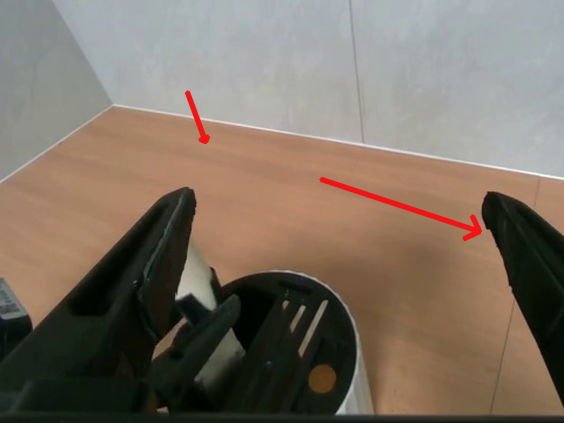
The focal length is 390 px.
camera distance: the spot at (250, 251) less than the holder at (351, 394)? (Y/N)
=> N
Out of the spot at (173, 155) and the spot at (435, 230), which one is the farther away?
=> The spot at (173, 155)
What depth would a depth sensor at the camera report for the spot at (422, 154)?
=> 27.7 inches
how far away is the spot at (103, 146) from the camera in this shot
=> 40.1 inches
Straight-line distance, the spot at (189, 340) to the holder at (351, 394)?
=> 4.5 inches
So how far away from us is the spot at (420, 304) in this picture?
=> 19.6 inches
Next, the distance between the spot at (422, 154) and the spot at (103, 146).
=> 31.0 inches
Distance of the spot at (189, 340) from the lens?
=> 9.1 inches
